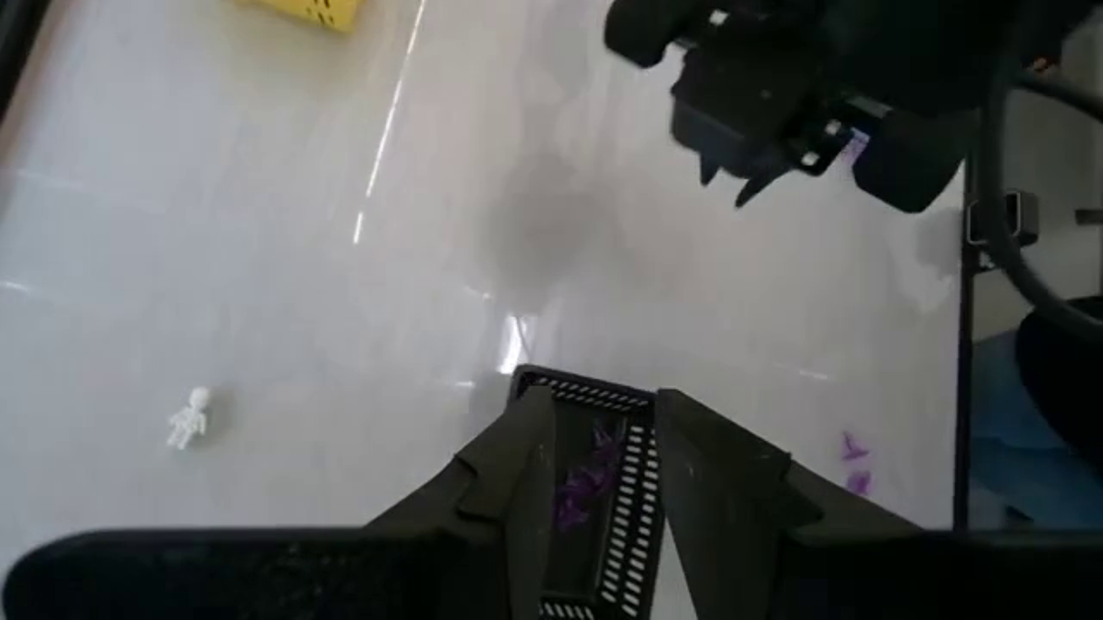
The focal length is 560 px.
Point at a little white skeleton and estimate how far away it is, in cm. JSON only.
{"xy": [190, 421], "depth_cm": 31.7}
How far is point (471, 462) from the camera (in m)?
0.073
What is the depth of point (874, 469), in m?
0.461
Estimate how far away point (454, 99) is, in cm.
39.4
